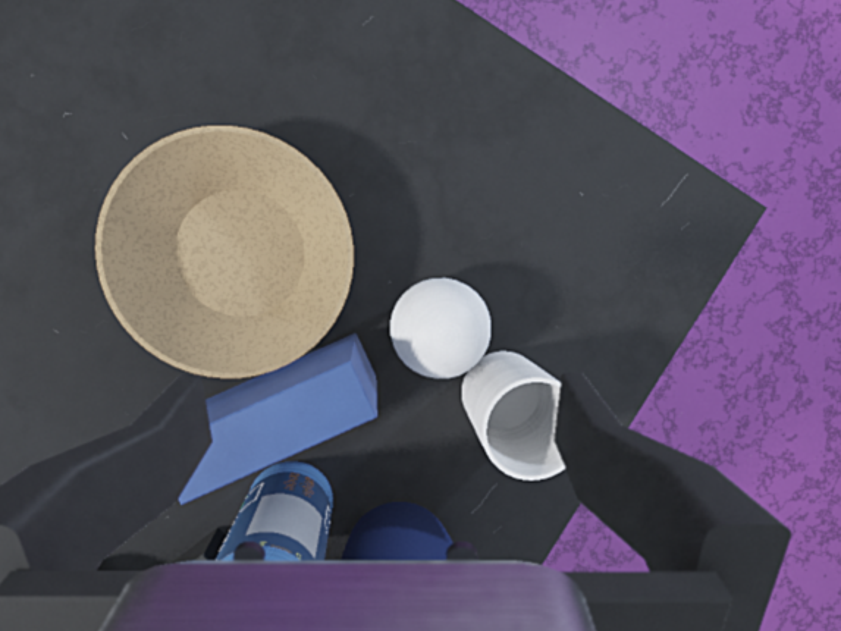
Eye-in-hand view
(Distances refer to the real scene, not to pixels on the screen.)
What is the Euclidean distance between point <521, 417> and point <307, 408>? 15cm.
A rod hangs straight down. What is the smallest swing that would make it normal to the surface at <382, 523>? 84°.
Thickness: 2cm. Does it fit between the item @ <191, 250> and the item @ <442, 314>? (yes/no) Yes.
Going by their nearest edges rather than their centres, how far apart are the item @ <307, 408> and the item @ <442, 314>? 2cm.
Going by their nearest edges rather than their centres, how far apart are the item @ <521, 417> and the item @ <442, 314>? 1cm.
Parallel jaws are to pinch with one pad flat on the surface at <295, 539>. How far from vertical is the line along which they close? 90°.
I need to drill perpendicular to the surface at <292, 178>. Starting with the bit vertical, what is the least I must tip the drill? 46°.
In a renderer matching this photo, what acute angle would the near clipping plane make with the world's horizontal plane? 10°.
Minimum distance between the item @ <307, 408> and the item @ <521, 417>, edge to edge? 5cm.
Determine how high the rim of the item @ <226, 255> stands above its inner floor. 3cm.
